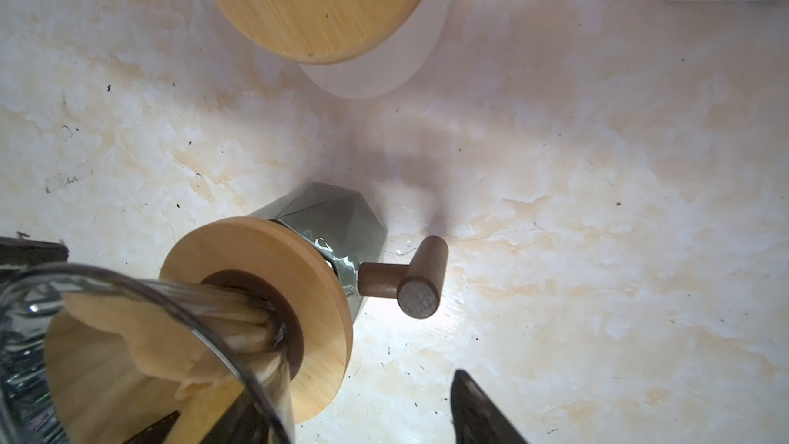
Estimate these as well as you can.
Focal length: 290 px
Q1. How far do you have to raise or lower the gripper, in its own frame, to point straight at the round wooden collar at x=265, y=253? No need to be exact.
A1. up by 0.02 meters

Q2. Figure out the three-component gripper-frame offset to the dark wooden handle at x=415, y=285. No need to be exact.
A2. right by 0.03 meters, then up by 0.01 meters, then forward by 0.04 meters

Q3. Would a 0.027 meters advance of the TCP along its approach vector fall short of the round wooden collar at x=265, y=253?
A3. yes

Q4. how much to nudge the hand left or right for the round wooden collar at x=265, y=253
No need to be exact.
A4. left by 0.04 meters

